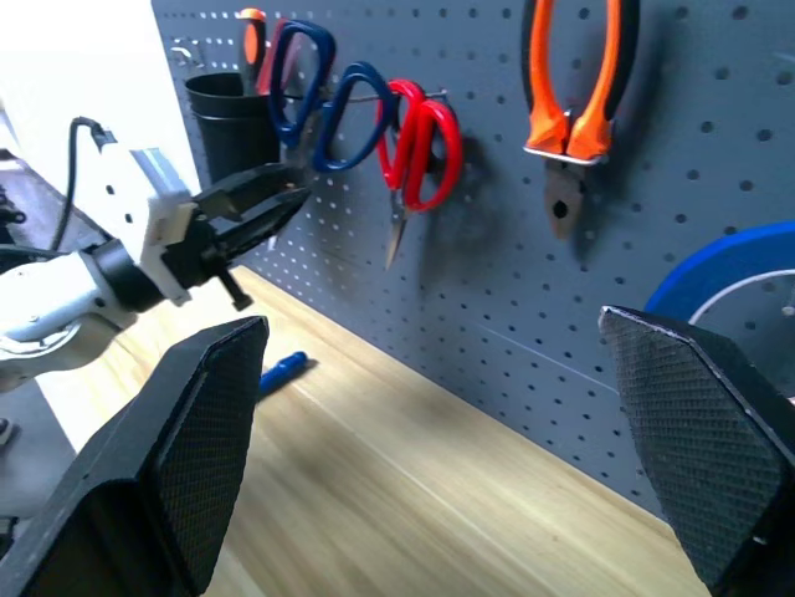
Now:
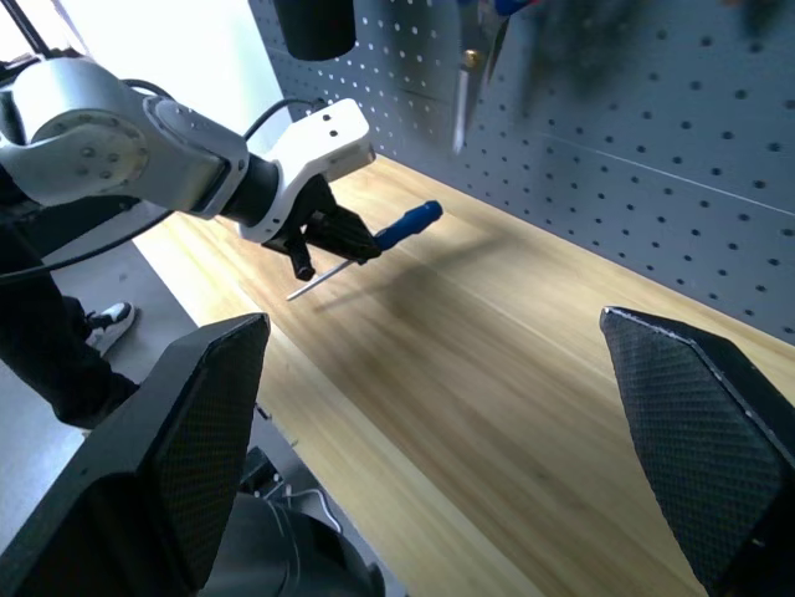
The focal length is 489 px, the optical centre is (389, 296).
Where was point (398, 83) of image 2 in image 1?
[316, 242]
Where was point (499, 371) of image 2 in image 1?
[385, 525]
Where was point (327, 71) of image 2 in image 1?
hidden
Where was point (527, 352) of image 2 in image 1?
[412, 506]
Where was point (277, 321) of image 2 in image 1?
hidden
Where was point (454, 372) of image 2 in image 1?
[341, 524]
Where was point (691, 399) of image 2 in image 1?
on the gripper
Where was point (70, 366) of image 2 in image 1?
out of view
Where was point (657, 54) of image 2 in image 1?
[518, 258]
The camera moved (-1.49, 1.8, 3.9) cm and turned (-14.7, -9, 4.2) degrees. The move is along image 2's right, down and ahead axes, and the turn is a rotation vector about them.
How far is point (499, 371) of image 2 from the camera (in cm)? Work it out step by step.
In image 1: (385, 525)
Lens distortion: small
Without the rotation = (385, 525) rotated by (14.7, 9, -4.2) degrees = (471, 384)
Disparity in x = 471 − 499 = -28 px
Pixels from centre = 471 − 389 = 82 px
Depth = (focal length × move right − pixels from centre × move ahead) / disparity = (489 × (-1.49) − 82 × 3.9) / (-28) = (-728.61 − 319.8) / (-28) = -1048.41 / (-28) = 37.4 cm
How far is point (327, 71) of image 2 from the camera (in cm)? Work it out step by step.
In image 1: hidden, so can't triangulate
Depth ≈ 60.1 cm
